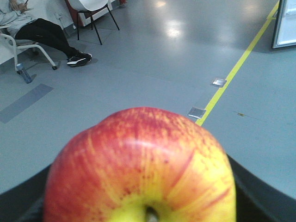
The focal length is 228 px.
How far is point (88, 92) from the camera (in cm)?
234.6
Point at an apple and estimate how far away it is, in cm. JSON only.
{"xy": [139, 158], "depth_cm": 7.7}
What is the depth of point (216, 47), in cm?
257.5
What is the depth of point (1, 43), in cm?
284.8
